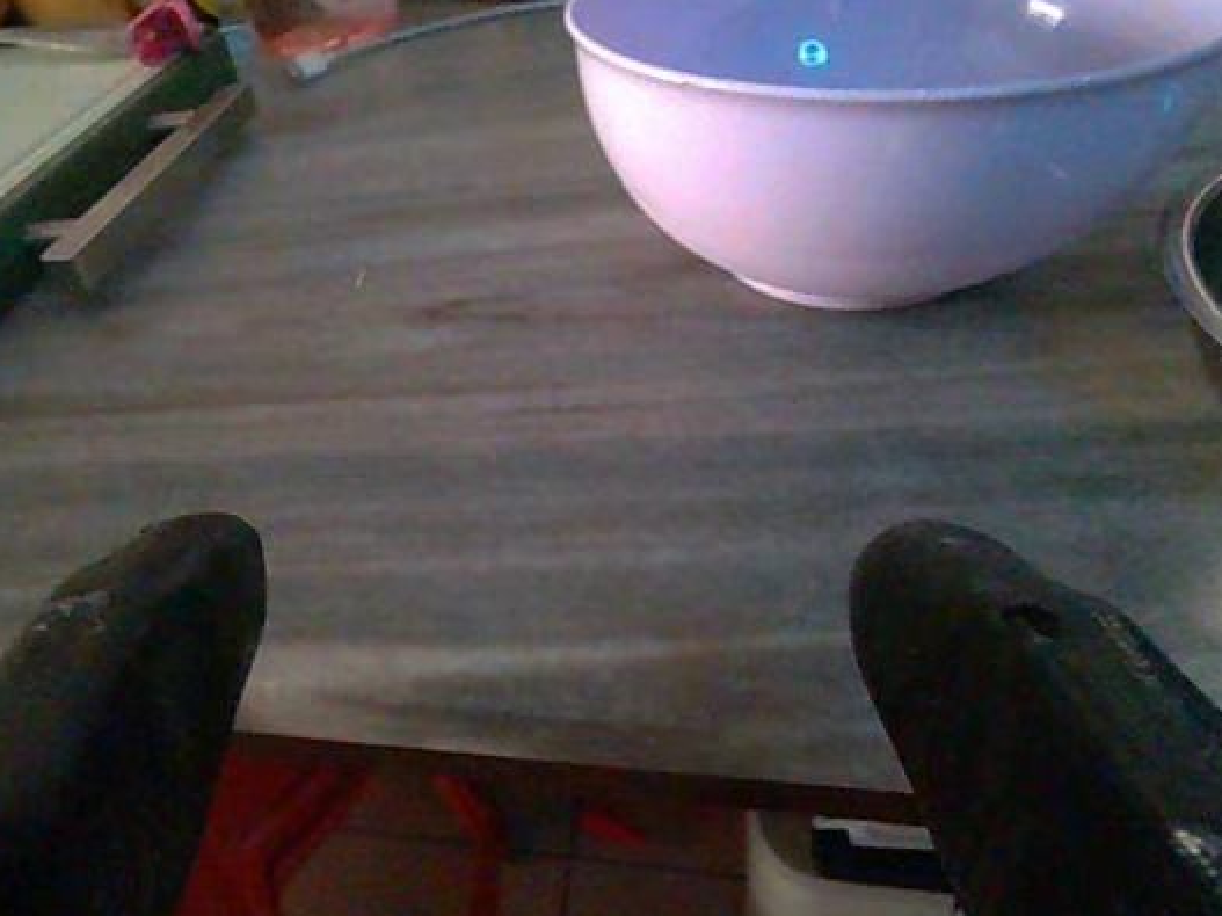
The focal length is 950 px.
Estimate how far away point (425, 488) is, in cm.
18.7
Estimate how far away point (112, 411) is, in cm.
22.1
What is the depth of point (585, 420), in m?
0.196
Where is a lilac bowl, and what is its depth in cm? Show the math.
Location: (879, 133)
Endpoints: (597, 133), (1186, 133)
Span in the image = 1186 - 597 = 589 px
True span ≈ 10.6 cm
Distance from the camera = focal length * true span / span in the image = 950 * 10.6 / 589 = 17.1 cm
